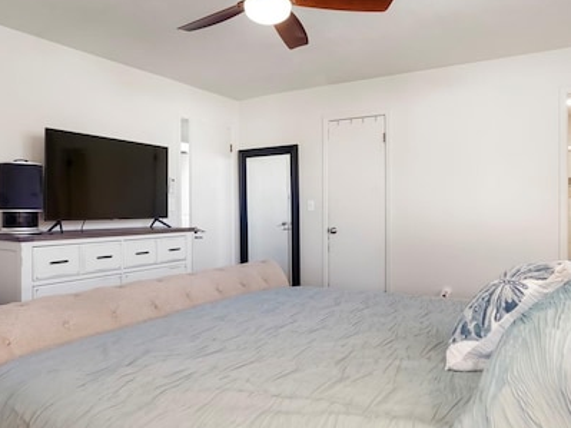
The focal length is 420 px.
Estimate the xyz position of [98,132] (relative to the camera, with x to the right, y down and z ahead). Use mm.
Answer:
(-1678, -735, 3809)

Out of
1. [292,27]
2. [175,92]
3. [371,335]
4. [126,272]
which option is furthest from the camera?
[175,92]

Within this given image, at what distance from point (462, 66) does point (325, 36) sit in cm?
153

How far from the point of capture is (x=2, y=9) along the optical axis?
9.39 feet

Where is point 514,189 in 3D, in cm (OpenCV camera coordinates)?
(206, -22, 375)

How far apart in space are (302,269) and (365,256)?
2.56 feet

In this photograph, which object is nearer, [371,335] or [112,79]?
[371,335]

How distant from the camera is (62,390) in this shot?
3.69ft

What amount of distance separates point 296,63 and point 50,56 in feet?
6.83

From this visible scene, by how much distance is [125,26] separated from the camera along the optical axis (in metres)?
3.13

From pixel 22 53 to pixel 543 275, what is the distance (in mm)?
3715

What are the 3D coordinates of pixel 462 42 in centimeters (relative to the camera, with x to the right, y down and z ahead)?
(146, -141, 341)

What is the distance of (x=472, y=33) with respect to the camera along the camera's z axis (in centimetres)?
324

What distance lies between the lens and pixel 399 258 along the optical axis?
4288 millimetres

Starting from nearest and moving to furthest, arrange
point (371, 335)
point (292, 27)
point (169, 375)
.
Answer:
1. point (169, 375)
2. point (371, 335)
3. point (292, 27)

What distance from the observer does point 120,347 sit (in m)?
1.42

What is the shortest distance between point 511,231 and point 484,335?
295cm

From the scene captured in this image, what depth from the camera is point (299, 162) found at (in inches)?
193

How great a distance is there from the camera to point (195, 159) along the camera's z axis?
15.7 feet

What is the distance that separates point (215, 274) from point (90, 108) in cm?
232

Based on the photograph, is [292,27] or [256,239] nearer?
[292,27]

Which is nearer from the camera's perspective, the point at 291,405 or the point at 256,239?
the point at 291,405

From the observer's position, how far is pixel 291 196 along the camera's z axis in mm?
4922
